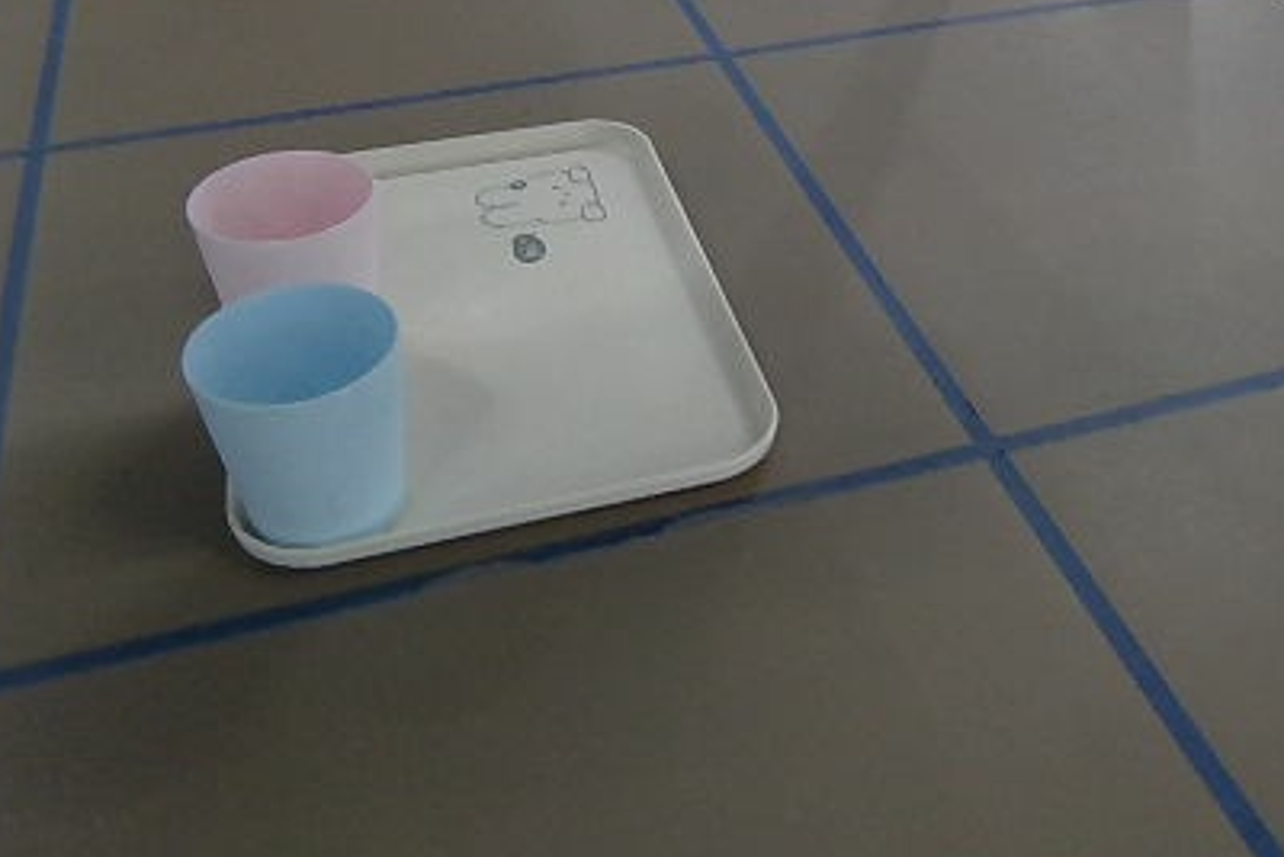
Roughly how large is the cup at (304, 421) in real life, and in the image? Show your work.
Real span ~ 9.8 cm
Opposite edges: (278, 289), (328, 540)
Apparent span = sqrt((328 - 278)**2 + (540 - 289)**2) = 256 px
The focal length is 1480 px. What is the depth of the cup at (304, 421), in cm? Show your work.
Depth = focal length * real span / apparent span = 1480 * 9.8 / 256 = 56.7 cm
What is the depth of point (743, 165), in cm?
82.9
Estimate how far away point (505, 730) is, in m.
0.50
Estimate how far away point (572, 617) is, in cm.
54.7
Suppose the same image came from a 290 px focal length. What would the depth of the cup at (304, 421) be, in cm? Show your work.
Depth = focal length * real span / apparent span = 290 * 9.8 / 256 = 11.1 cm
